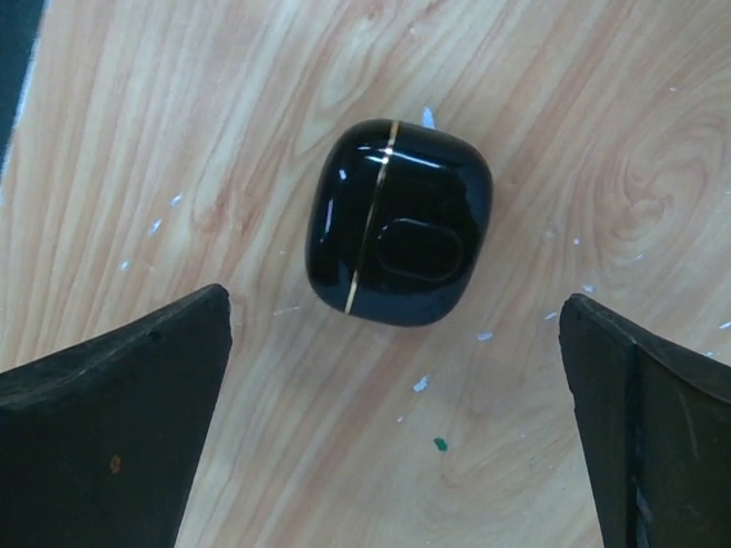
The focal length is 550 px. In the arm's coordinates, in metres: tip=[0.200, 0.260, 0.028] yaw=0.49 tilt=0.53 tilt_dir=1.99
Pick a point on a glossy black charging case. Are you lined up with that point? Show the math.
Glossy black charging case: pixel (404, 193)
Spot straight below the gripper: (393, 302)
Error right in the image ~ 0.004 m
Error up in the image ~ 0.032 m
Image right, in the arm's axes = (cos(yaw), sin(yaw)) = (cos(0.49), sin(0.49)) = (0.882, 0.471)
Image up, in the arm's axes = (-sin(yaw), cos(yaw)) = (-0.471, 0.882)
Move = error right * image right + error up * image up = 0.004 * (0.882, 0.471) + 0.032 * (-0.471, 0.882) = (-0.012, 0.030) m
Goal = tip + move = (0.200, 0.260) + (-0.012, 0.030) = (0.188, 0.290) m
Distance to move = sqrt((-0.012)**2 + 0.030**2) = 0.032 m
Lined up (within 0.02 m)? 0.032 >= 0.02, so no
